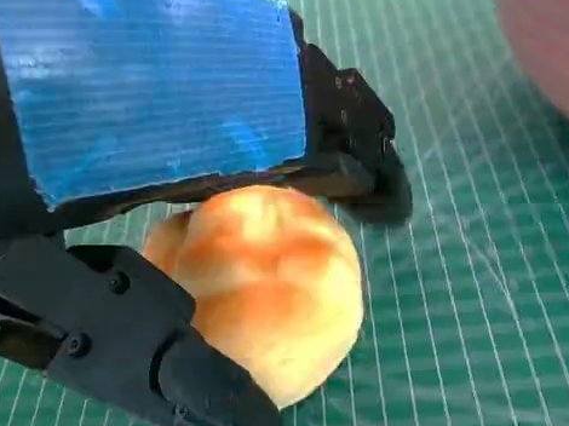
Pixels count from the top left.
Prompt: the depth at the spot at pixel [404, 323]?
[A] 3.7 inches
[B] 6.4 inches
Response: B

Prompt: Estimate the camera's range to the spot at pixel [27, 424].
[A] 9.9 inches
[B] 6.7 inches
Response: B

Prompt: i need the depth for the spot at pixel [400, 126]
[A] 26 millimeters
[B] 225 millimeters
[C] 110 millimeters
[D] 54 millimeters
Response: B

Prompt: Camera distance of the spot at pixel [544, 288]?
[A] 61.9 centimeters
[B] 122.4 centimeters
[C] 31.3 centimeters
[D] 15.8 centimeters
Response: D

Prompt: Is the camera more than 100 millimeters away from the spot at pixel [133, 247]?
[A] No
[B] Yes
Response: B

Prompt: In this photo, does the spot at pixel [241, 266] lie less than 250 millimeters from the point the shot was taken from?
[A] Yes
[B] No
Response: A

